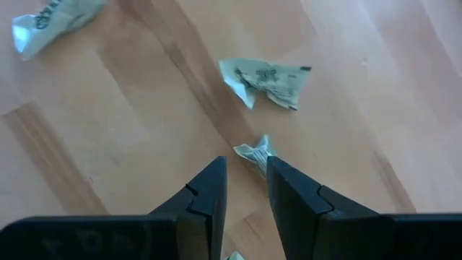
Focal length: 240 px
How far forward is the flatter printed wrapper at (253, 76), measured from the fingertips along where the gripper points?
0.053 meters
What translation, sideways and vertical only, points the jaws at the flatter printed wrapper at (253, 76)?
right: 0.004 meters, up: 0.035 meters
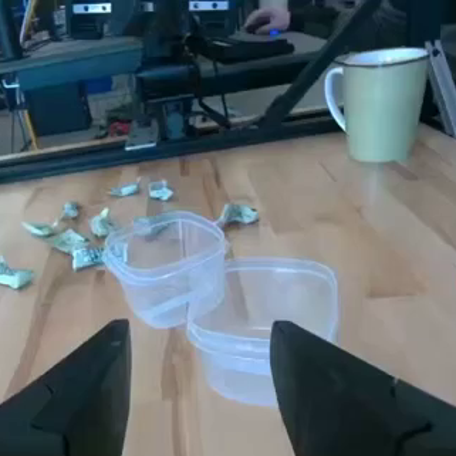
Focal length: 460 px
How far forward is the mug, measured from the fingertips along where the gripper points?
0.365 meters
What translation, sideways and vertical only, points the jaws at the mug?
right: 0.199 meters, up: 0.074 meters
